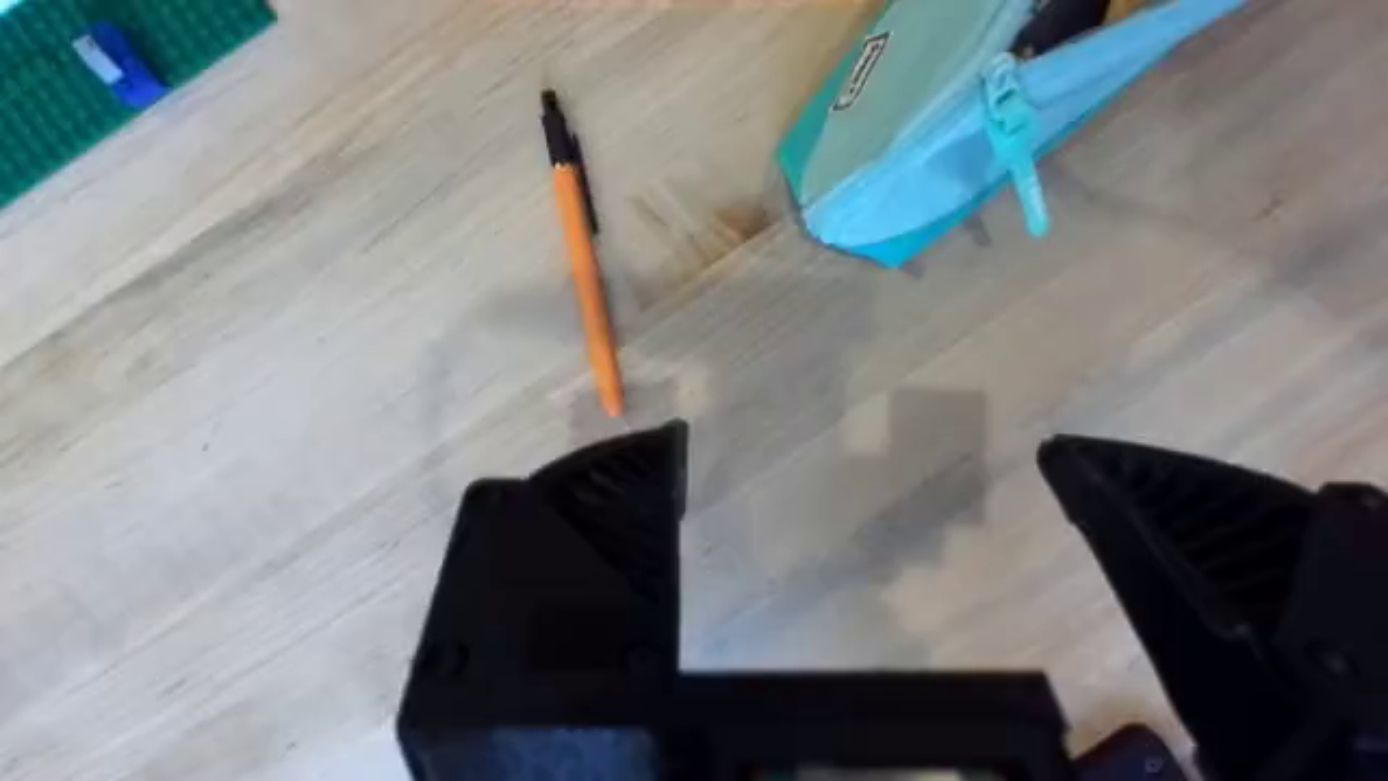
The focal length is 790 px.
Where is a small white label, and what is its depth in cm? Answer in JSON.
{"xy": [875, 46], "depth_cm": 31.7}
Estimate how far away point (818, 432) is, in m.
0.362
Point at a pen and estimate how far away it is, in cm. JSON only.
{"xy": [567, 155], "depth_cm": 34.8}
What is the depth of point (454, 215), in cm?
35.5
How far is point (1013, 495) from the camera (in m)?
0.365
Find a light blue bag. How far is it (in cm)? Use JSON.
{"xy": [933, 120], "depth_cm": 26.9}
